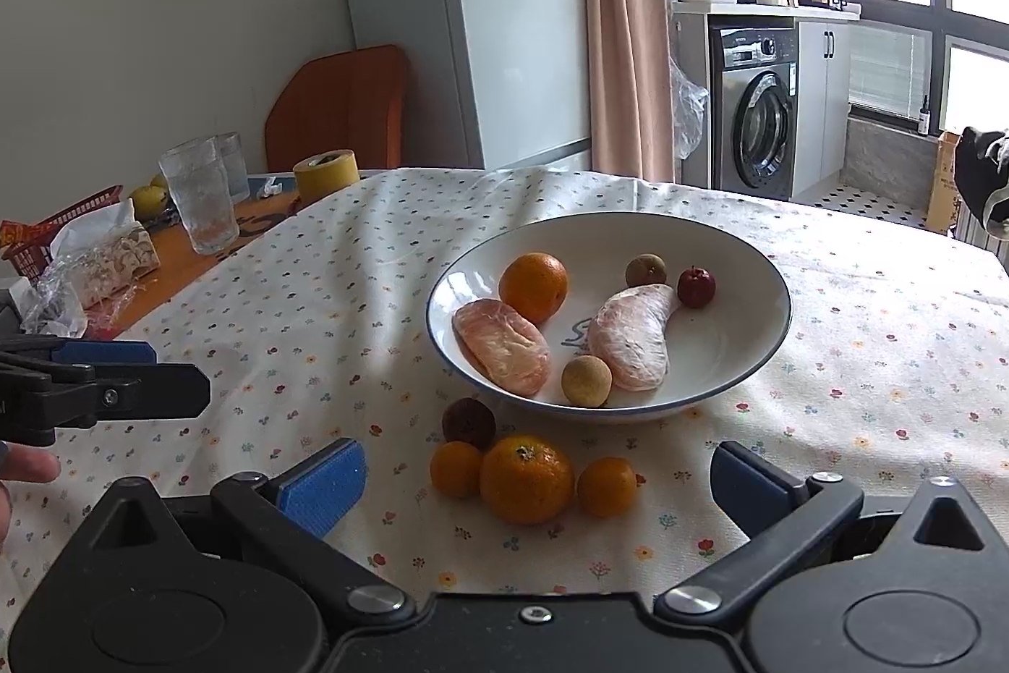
[request] Is the smaller orange at (605,488) narrow enough for fingers limited to a 60 mm opening?
[reply] yes
[request] The smaller orange at (605,488) is fixed. To meet it, should the small red fruit at (698,285) go farther from the camera or closer to the camera? Reply with one of those two words.
[reply] closer
[request] Which way, left or right, should the white bowl at (718,344) be dragged across the image to reach the large dimpled orange mandarin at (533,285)?
[reply] left
